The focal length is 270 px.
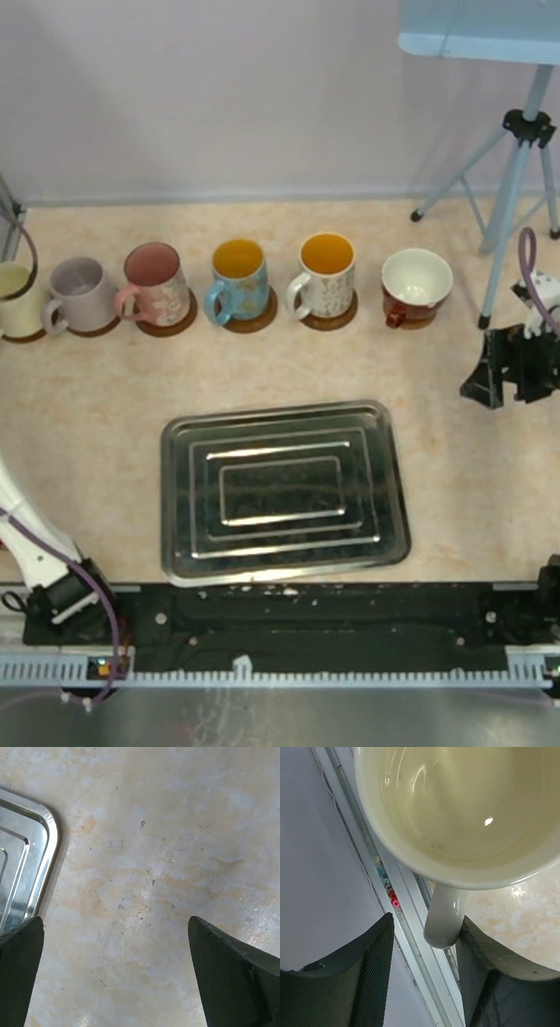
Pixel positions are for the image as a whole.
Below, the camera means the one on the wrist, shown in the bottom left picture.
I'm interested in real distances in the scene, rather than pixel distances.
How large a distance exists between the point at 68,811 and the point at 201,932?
209 millimetres

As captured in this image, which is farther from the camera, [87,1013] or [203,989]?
[87,1013]

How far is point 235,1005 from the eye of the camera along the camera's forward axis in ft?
0.300

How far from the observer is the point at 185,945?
0.252 meters

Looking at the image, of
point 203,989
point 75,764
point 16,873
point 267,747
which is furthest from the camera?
point 16,873

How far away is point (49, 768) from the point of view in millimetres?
283

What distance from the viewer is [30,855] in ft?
0.956

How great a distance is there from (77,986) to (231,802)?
9.31 inches

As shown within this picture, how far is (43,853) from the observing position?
0.933 ft

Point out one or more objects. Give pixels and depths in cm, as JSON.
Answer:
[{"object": "bench", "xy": [207, 846], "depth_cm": 24.2}]

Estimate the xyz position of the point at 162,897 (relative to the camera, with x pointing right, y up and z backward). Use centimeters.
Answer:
(2.1, -1.0, -25.6)

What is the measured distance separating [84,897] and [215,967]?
0.627 ft

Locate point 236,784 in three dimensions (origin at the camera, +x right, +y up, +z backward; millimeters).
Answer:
(82, 88, -233)

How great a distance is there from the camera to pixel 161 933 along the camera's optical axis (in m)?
0.258

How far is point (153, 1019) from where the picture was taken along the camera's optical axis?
0.264 m

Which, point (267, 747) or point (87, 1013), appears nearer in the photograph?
point (267, 747)

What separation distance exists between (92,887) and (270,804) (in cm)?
17.7

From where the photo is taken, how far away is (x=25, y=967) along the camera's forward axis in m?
0.115
